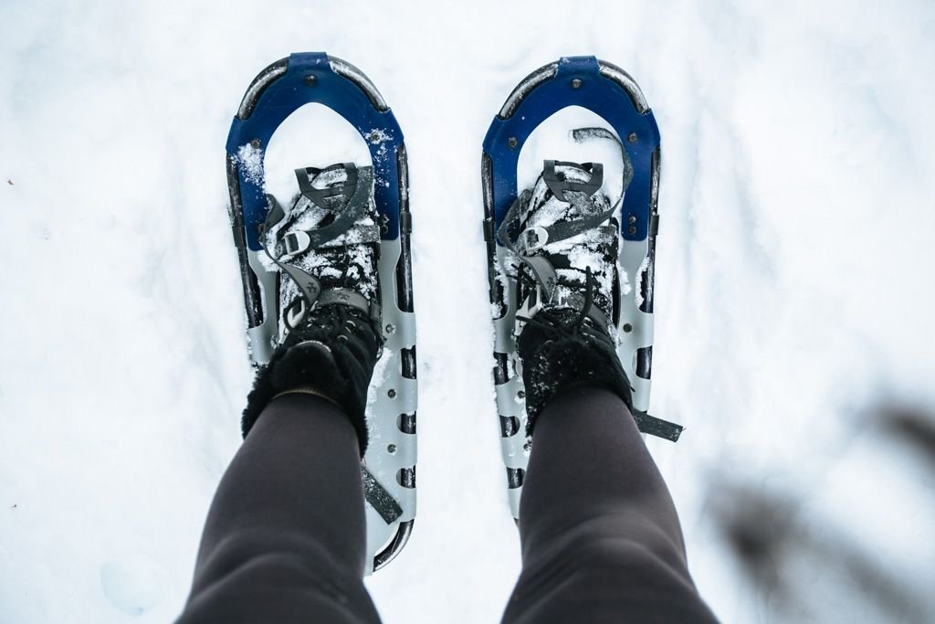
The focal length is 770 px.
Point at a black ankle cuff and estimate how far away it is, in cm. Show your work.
Location: (319, 375)
Opposite edges: (250, 390), (373, 365)
Span in the image = sqrt((373 - 250)**2 + (390 - 365)**2) = 126 px
Actual span ~ 11.1 cm
Distance from the camera = focal length * actual span / span in the image = 770 * 11.1 / 126 = 67.8 cm
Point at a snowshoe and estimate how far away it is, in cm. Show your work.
Location: (316, 228)
Opposite edges: (289, 56), (398, 550)
Span in the image = sqrt((398 - 289)**2 + (550 - 56)**2) = 506 px
Actual span ~ 57.9 cm
Distance from the camera = focal length * actual span / span in the image = 770 * 57.9 / 506 = 88.1 cm
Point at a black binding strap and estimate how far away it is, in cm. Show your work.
Location: (341, 213)
Opposite edges: (276, 257), (372, 168)
Span in the image = sqrt((372 - 276)**2 + (257 - 168)**2) = 131 px
Actual span ~ 14.6 cm
Distance from the camera = focal length * actual span / span in the image = 770 * 14.6 / 131 = 85.8 cm
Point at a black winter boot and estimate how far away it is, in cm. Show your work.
Location: (323, 294)
Opposite edges: (335, 164), (360, 451)
Span in the image = sqrt((360 - 335)**2 + (451 - 164)**2) = 288 px
Actual span ~ 31.1 cm
Distance from the camera = focal length * actual span / span in the image = 770 * 31.1 / 288 = 83.1 cm
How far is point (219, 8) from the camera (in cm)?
91.0
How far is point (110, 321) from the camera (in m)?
0.921
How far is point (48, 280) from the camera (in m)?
0.916
